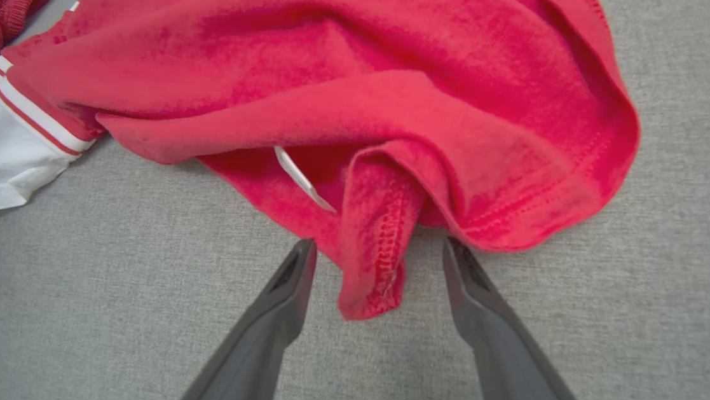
**Question:** I need to know: is pixel <637, 119> nearer the camera than pixel <170, 117> is?
[A] No
[B] Yes
**Answer:** B

**Question:** If I'm looking through this camera, how far away is pixel <576, 239>?
[A] 6.4 cm
[B] 10.8 cm
[C] 18.2 cm
[D] 30.9 cm
**Answer:** B

**Question:** distance camera pixel <702, 339>
[A] 8.7 cm
[B] 20.0 cm
[C] 5.8 cm
[D] 13.2 cm
**Answer:** A

**Question:** distance from camera to pixel <688, 18>?
[A] 61.3 cm
[B] 133.6 cm
[C] 28.1 cm
[D] 12.9 cm
**Answer:** D

**Question:** Quick one: depth of pixel <323, 230>?
[A] 25.5 cm
[B] 13.3 cm
**Answer:** B

**Question:** Kindly provide the distance between pixel <599, 361> and pixel <702, 339>.
[A] 6.6 cm
[B] 13.1 cm
[C] 1.7 cm
[D] 3.3 cm
**Answer:** D

**Question:** Between pixel <323, 230> and pixel <170, 117>, what's the distance?
[A] 26.9 cm
[B] 47.2 cm
[C] 8.7 cm
[D] 15.3 cm
**Answer:** C

